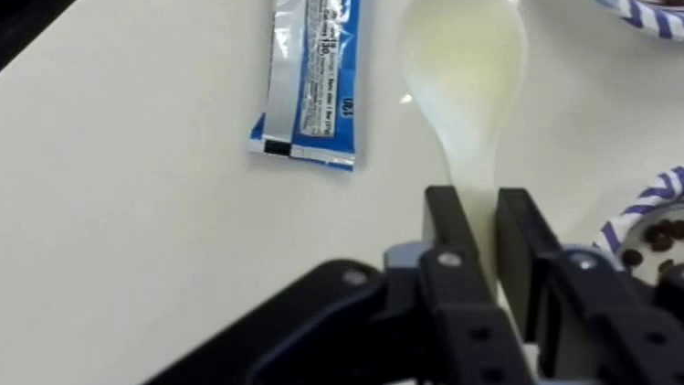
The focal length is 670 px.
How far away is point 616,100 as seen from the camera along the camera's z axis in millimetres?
346

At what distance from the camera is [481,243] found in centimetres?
16.7

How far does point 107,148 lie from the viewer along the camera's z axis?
1.069ft

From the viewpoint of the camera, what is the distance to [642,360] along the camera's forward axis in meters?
0.092

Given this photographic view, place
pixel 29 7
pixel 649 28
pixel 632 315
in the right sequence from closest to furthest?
1. pixel 632 315
2. pixel 649 28
3. pixel 29 7

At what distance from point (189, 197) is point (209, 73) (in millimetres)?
61

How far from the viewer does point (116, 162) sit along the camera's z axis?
327mm

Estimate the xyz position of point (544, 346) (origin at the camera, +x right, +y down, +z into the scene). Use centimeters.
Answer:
(4.0, 3.0, 13.3)

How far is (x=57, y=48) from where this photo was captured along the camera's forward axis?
12.60 inches

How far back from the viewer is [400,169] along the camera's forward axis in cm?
33.8

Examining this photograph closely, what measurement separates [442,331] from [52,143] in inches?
10.86

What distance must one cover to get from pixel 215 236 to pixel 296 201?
44mm

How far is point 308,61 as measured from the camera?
31.3 cm

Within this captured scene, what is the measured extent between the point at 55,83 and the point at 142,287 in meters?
0.107

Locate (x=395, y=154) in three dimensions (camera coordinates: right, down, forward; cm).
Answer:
(2.7, -2.0, 33.7)

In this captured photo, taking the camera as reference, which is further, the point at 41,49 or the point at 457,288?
the point at 41,49

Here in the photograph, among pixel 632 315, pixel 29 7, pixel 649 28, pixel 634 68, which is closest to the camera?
pixel 632 315

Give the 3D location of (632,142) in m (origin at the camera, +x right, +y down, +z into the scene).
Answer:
(0.153, -0.027, 0.349)

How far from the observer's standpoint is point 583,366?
10.9cm

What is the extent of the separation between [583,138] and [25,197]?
0.280 meters

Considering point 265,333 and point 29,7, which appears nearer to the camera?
point 265,333

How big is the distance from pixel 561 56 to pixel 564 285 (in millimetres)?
249

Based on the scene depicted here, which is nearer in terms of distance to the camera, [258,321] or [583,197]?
[258,321]
